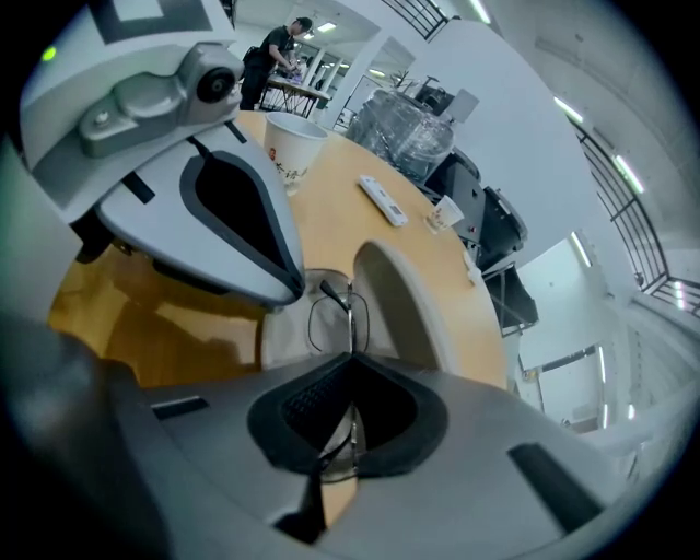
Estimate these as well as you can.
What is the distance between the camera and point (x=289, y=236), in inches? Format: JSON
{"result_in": 3.7}
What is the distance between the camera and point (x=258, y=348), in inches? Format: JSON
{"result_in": 4.4}
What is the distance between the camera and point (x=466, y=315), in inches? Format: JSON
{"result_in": 12.2}
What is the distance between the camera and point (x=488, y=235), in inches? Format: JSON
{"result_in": 42.0}
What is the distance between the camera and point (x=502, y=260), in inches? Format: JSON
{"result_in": 53.8}
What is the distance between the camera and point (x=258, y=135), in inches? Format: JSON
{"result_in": 9.5}
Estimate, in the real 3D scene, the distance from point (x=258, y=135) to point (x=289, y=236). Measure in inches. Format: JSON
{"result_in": 12.9}
